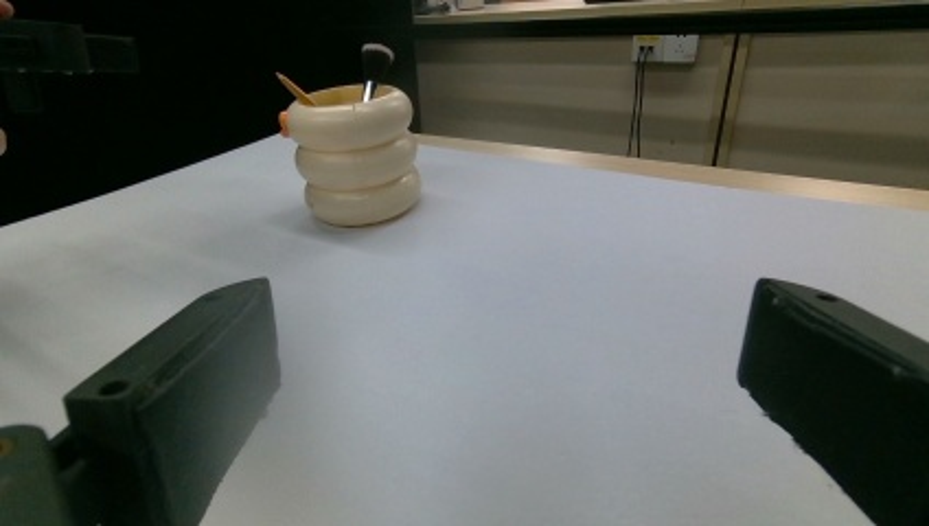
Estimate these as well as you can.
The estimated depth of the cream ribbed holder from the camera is 35.4 cm.
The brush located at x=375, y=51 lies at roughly 40.3 cm from the camera.
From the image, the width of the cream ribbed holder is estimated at 9.7 cm.
